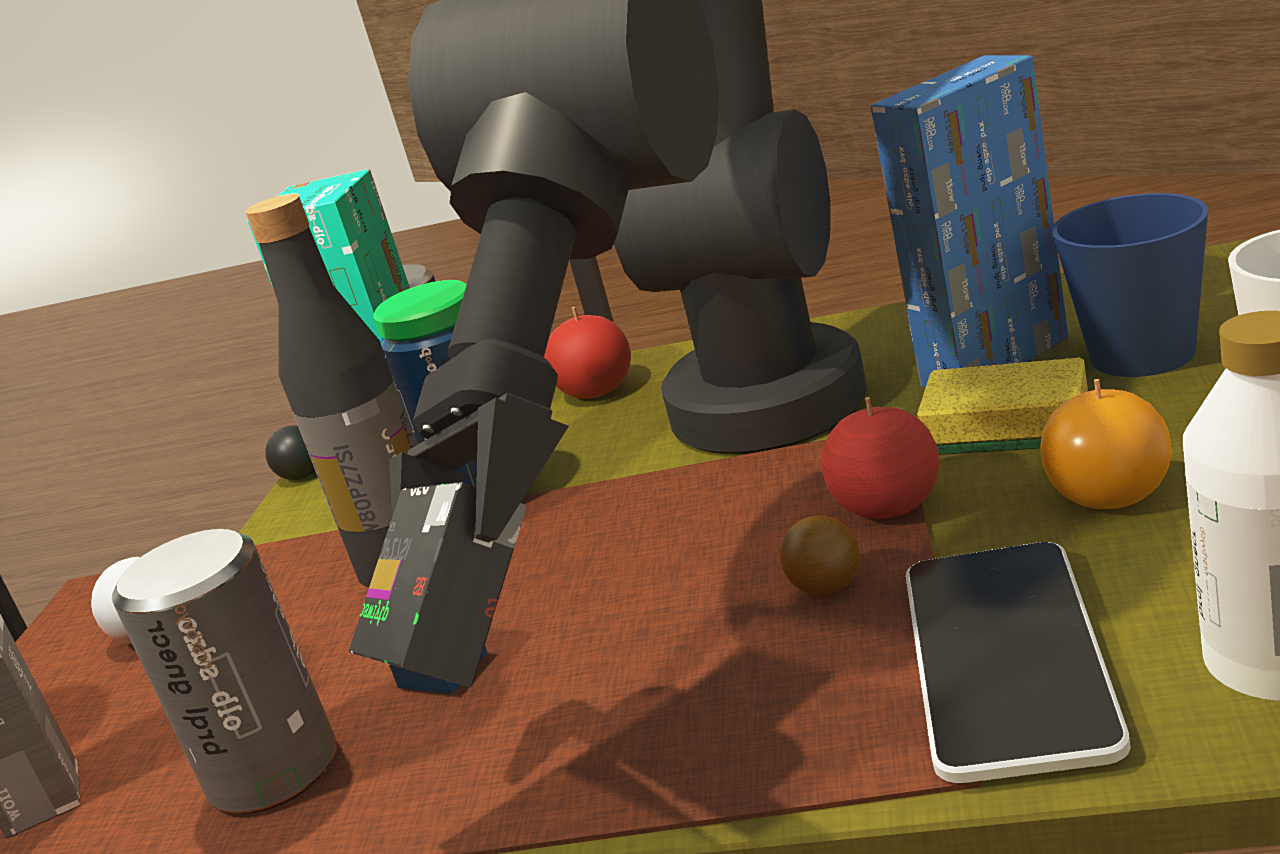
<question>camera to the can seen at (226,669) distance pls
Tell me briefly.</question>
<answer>Maybe 61.6 cm.</answer>
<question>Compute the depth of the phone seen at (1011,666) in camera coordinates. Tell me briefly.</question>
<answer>The depth is 59.6 cm.</answer>
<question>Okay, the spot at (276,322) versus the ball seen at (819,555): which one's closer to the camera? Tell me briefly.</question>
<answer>Should be the ball seen at (819,555).</answer>
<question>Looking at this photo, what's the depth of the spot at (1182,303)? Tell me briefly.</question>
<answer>Around 80.5 cm.</answer>
